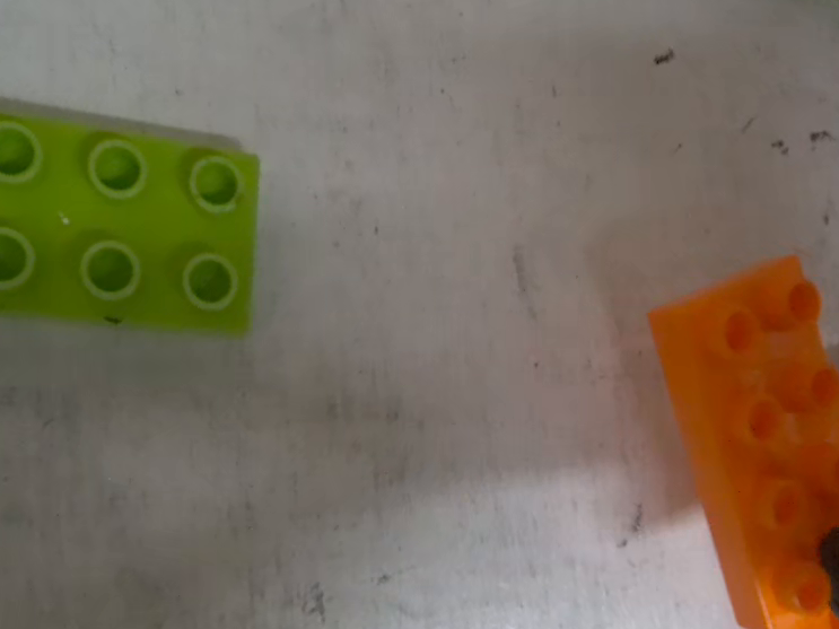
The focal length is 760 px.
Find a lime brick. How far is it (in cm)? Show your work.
Position in the image: (0, 209)
Edges: (40, 314), (58, 115)
Size in pixels = sqrt((58 - 40)^2 + (314 - 115)^2) = 200 px
Physical size: about 3.1 cm
Distance = focal length * physical size / size in pixels = 760 * 3.1 / 200 = 11.8 cm
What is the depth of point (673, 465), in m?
0.177
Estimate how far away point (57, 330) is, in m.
0.133
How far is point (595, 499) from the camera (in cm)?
17.0
